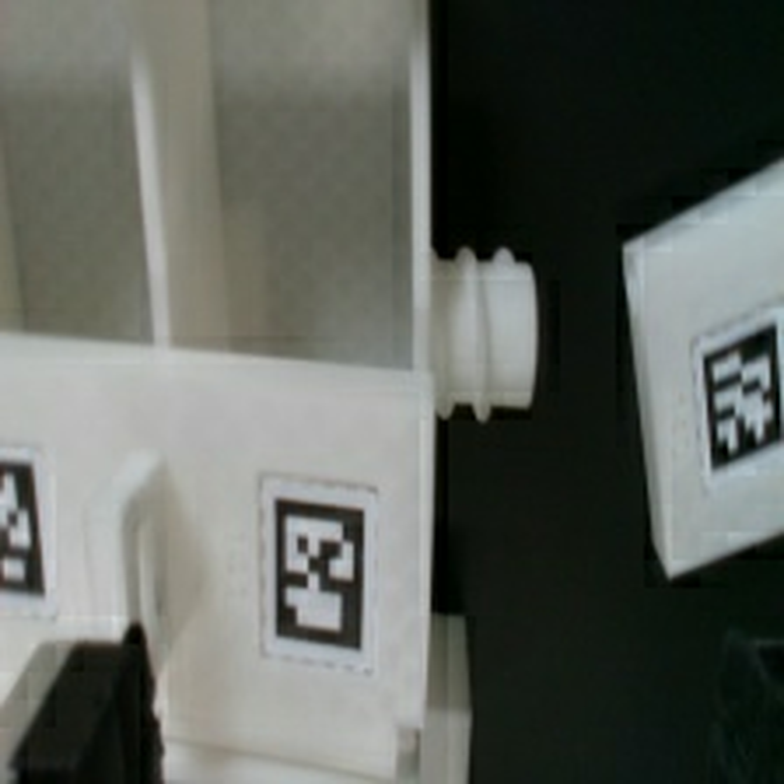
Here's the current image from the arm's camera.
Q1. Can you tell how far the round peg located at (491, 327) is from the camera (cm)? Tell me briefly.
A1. The distance from the camera to the round peg located at (491, 327) is 13.0 cm.

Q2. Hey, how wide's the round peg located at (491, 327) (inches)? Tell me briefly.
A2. The width across the round peg located at (491, 327) works out to 1.0 in.

